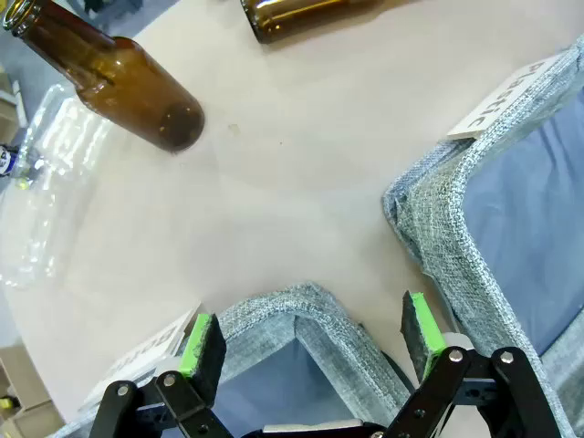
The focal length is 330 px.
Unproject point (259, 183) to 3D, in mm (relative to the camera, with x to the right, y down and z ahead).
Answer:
(-27, -33, 261)

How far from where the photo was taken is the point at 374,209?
244 mm

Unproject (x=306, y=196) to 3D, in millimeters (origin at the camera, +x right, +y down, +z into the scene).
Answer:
(10, -22, 254)

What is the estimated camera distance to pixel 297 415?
0.24m

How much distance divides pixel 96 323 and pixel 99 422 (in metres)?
0.25

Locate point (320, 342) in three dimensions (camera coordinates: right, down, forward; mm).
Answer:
(20, 86, 232)

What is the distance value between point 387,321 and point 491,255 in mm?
94

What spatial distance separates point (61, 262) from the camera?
291 mm

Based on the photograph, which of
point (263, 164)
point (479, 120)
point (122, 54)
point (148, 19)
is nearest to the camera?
point (122, 54)

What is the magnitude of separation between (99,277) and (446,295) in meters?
0.30

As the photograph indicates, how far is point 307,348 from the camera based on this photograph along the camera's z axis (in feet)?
0.77

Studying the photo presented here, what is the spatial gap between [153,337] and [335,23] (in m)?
0.33

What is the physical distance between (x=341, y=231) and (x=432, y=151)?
9.5 centimetres

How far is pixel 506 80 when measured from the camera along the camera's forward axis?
0.743ft

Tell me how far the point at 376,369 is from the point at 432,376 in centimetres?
9.0

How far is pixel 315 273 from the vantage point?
247 millimetres

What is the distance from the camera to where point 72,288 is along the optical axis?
286 mm

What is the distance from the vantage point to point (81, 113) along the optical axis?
0.999ft

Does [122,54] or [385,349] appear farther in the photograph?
[385,349]

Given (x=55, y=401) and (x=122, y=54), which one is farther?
(x=55, y=401)

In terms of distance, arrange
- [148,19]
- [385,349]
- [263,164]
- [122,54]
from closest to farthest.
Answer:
[122,54], [385,349], [263,164], [148,19]

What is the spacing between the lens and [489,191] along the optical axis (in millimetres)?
223

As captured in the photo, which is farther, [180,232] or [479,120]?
[180,232]
